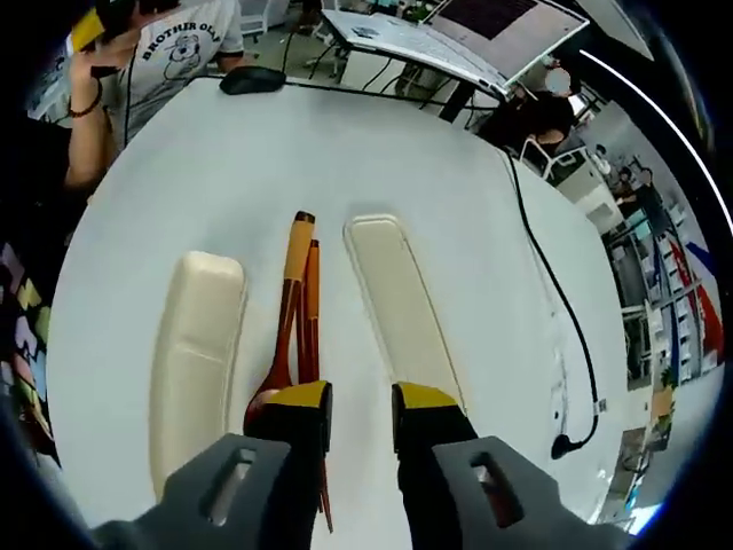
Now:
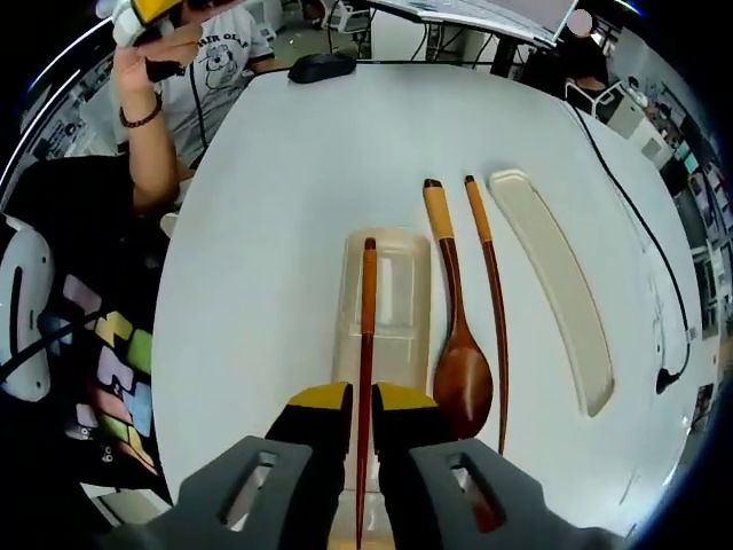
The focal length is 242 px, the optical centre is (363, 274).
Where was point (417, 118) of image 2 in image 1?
[306, 149]
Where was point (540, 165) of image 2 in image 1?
[427, 212]
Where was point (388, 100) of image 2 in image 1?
[291, 126]
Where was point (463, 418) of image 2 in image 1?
hidden
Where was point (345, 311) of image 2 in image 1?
[172, 326]
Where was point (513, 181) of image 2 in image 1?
[381, 226]
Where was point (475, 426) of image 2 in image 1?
hidden
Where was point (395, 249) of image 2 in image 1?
[223, 279]
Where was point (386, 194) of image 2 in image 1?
[235, 224]
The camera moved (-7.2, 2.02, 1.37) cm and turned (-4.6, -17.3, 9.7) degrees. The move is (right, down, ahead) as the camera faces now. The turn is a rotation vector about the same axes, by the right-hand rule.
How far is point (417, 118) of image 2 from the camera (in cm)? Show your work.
Same point in image 1: (306, 149)
Lens distortion: too large to triangulate
Depth ≈ 21.3 cm
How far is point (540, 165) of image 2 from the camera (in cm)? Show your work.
Same point in image 1: (427, 212)
Lens distortion: too large to triangulate
Depth ≈ 19.2 cm
